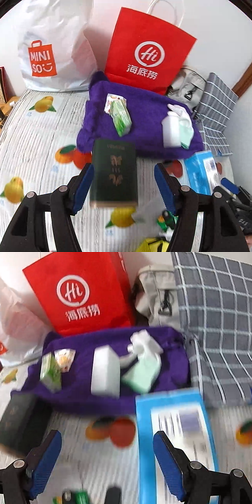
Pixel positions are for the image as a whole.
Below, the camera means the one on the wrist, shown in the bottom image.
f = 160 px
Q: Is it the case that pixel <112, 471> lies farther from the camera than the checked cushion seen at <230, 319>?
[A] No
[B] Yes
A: [A]
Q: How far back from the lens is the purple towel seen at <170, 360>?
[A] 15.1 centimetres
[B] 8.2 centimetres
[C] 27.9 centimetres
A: [C]
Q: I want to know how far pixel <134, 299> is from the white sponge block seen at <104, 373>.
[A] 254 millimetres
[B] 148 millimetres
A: [A]
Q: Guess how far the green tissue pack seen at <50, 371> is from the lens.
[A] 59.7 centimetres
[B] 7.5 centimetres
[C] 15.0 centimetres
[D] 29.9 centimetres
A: [D]
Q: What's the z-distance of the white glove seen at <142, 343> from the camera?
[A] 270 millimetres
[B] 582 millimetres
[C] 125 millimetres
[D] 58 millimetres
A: [A]
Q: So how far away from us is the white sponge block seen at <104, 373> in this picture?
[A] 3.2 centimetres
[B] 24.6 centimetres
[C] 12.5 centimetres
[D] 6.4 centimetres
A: [B]
